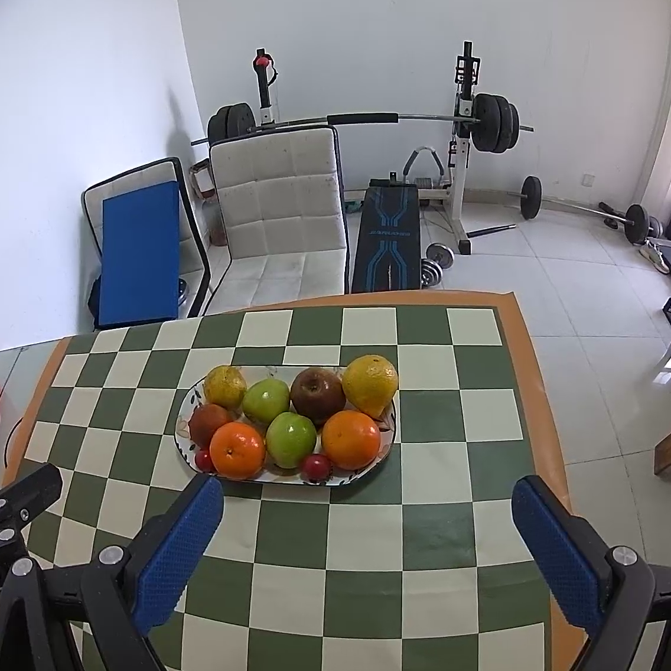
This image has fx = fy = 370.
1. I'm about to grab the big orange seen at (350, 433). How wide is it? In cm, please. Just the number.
6
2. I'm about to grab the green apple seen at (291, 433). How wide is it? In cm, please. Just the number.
6
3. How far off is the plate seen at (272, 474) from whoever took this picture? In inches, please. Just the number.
16
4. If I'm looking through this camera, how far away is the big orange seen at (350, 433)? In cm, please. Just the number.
38
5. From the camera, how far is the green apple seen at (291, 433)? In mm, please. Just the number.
385
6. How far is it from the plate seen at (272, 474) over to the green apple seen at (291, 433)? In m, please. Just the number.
0.06
